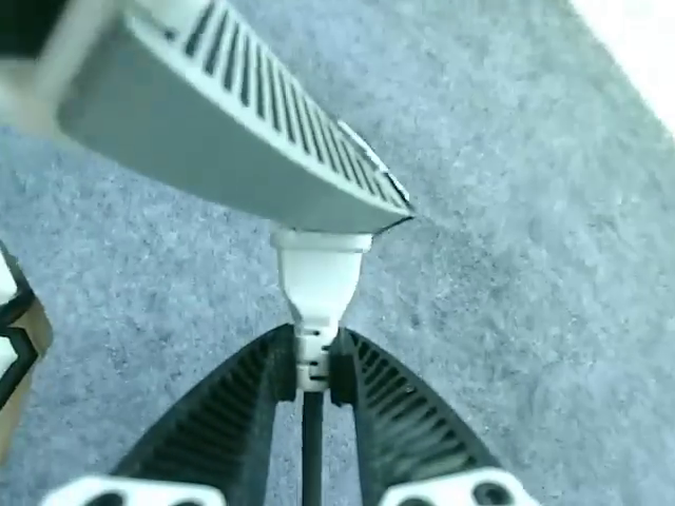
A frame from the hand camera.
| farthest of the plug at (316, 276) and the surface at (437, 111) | surface at (437, 111) |
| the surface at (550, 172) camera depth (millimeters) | 241 |
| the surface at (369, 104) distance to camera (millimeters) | 234 |
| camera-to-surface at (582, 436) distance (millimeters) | 209 |
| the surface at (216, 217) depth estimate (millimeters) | 210 |
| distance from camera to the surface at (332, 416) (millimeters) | 196 |
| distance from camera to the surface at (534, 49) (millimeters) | 259 |
